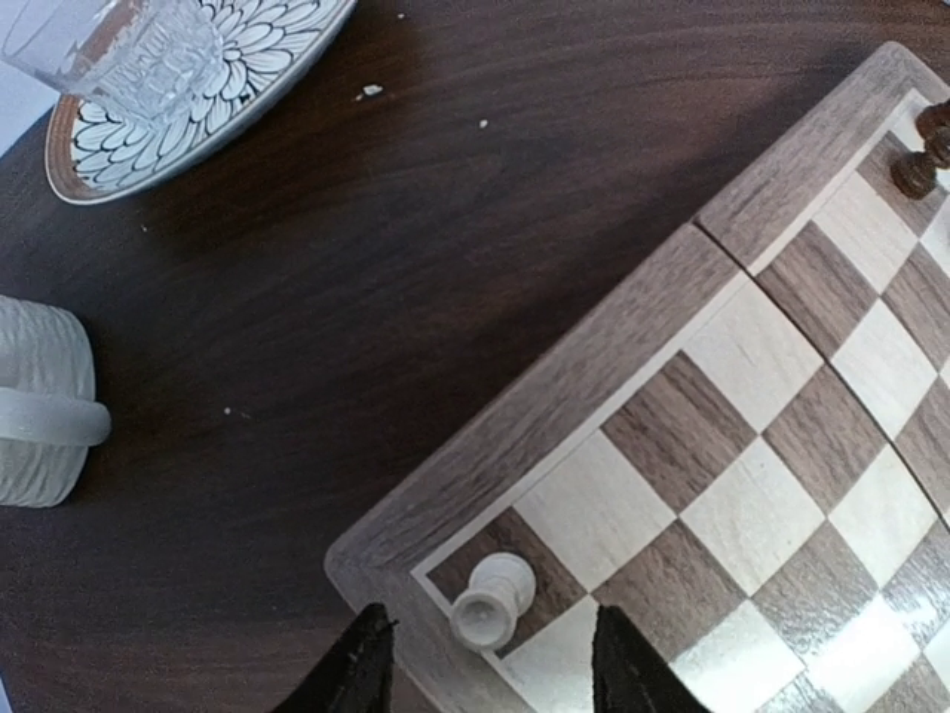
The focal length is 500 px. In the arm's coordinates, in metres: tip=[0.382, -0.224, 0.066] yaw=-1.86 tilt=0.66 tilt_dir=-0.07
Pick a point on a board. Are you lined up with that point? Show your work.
Board: pixel (720, 464)
Spot straight below the gripper: (494, 630)
Offset right in the picture: about 0.054 m
Offset up in the picture: about 0.034 m
Picture right, in the arm's axes = (cos(yaw), sin(yaw)) = (cos(-1.86), sin(-1.86)) = (-0.285, -0.958)
Picture up, in the arm's axes = (-sin(yaw), cos(yaw)) = (0.958, -0.285)
Move = offset right * picture right + offset up * picture up = 0.054 * (-0.285, -0.958) + 0.034 * (0.958, -0.285) = (0.017, -0.061) m
New position = tip + move = (0.382, -0.224) + (0.017, -0.061) = (0.399, -0.285) m
Distance to move = sqrt(0.017^2 + (-0.061)^2) = 0.063 m
Lined up (within 0.02 m)? 0.063 >= 0.02, so no
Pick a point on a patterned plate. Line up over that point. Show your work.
Patterned plate: pixel (104, 159)
Spot straight below the gripper: (494, 630)
Offset right in the picture: about -0.210 m
Offset up in the picture: about 0.179 m
Picture right, in the arm's axes = (cos(yaw), sin(yaw)) = (cos(-1.86), sin(-1.86)) = (-0.285, -0.958)
Picture up, in the arm's axes = (-sin(yaw), cos(yaw)) = (0.958, -0.285)
Move = offset right * picture right + offset up * picture up = -0.210 * (-0.285, -0.958) + 0.179 * (0.958, -0.285) = (0.231, 0.150) m
New position = tip + move = (0.382, -0.224) + (0.231, 0.150) = (0.613, -0.074) m
Distance to move = sqrt(0.231^2 + 0.150^2) = 0.275 m
Lined up already (within 0.02 m)? 0.275 >= 0.02, so no
